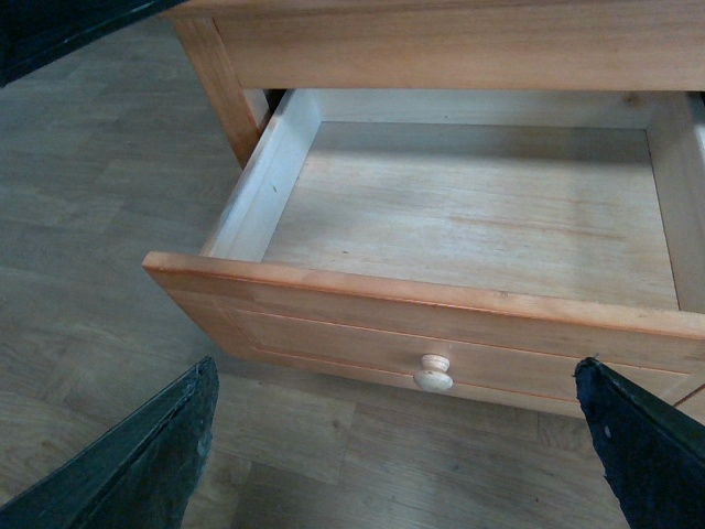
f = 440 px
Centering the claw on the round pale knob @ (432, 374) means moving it 1.6 in to the right and 4.8 in down.
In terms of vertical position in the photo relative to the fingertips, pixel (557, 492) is further down.
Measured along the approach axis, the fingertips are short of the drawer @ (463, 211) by 11.5 in.
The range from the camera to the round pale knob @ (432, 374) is 10.7 in.
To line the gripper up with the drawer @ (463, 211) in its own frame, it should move 3.6 in to the right and 3.2 in down.
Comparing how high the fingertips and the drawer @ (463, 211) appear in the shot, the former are lower.
